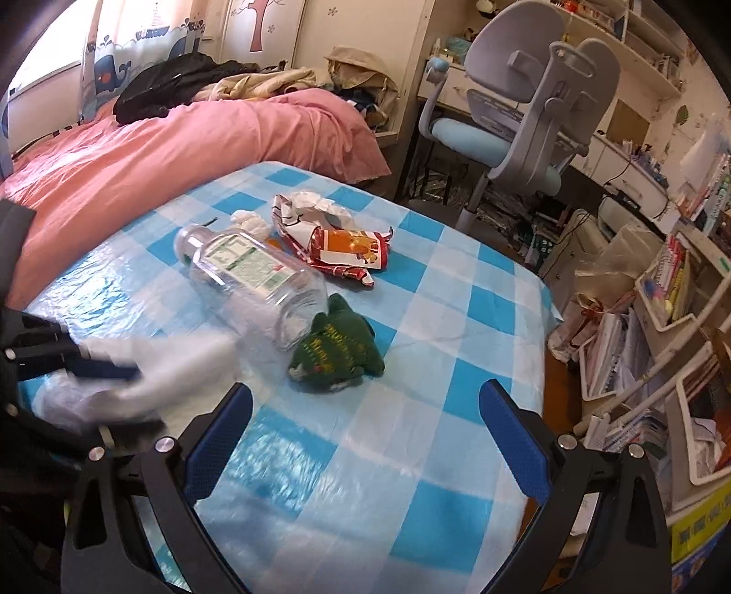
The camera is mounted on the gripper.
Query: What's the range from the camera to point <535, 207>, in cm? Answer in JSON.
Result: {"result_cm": 129.2}
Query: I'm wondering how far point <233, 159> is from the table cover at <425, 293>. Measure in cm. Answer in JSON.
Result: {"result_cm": 38.5}
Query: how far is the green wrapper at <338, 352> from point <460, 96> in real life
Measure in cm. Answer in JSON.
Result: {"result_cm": 119.2}
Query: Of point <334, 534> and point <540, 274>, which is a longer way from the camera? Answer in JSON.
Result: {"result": "point <540, 274>"}
